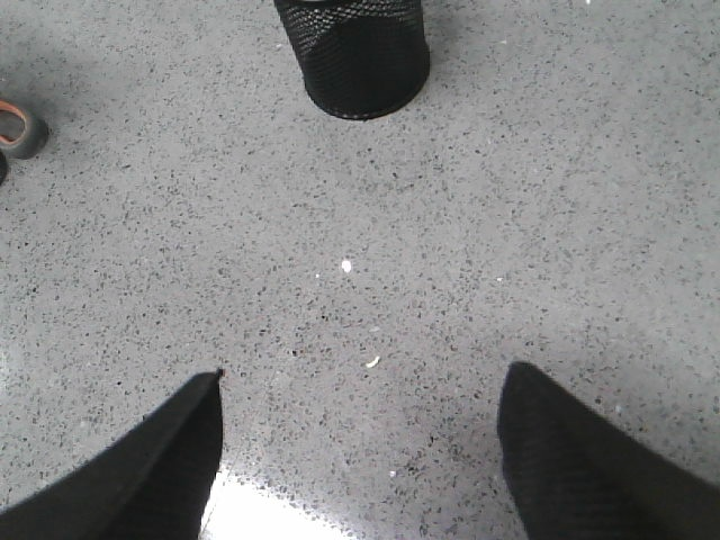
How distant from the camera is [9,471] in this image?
0.959 feet

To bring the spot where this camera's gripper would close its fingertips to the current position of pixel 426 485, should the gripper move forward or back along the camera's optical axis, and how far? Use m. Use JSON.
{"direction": "forward", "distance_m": 0.141}

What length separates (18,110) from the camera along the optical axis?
372 millimetres

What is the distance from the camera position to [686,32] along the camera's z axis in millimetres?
331

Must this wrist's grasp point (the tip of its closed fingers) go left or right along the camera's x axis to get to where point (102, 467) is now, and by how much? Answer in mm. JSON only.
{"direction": "left", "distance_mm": 38}

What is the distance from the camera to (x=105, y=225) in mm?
343

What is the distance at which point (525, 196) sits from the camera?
0.31m

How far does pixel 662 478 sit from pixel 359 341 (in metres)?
0.22

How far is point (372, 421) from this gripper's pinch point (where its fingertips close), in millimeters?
163

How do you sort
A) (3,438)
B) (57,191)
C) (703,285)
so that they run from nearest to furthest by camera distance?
(703,285) → (3,438) → (57,191)

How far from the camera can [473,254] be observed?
0.976 ft

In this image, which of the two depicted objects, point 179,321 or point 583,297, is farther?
point 179,321

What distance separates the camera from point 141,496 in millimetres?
74

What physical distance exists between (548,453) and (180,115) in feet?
1.12

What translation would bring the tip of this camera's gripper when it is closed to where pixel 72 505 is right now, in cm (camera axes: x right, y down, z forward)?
(-3.7, -0.1, -4.8)

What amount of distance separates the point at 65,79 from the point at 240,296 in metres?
0.23

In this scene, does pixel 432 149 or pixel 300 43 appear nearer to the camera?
pixel 300 43

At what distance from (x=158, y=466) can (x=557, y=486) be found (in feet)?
0.20

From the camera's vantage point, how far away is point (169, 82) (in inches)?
15.01

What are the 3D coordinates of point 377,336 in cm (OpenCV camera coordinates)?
(0.7, 4.1, 28.9)

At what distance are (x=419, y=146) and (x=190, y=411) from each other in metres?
0.26

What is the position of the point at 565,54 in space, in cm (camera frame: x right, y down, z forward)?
(12.2, -12.4, 33.9)

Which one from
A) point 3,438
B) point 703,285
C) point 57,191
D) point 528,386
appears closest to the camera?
point 528,386

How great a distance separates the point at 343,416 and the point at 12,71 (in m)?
0.35

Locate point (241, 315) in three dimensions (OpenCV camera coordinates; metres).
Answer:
(-0.068, 0.032, 0.306)

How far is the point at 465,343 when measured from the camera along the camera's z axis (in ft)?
0.92

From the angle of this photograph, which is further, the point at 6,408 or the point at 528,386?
the point at 6,408
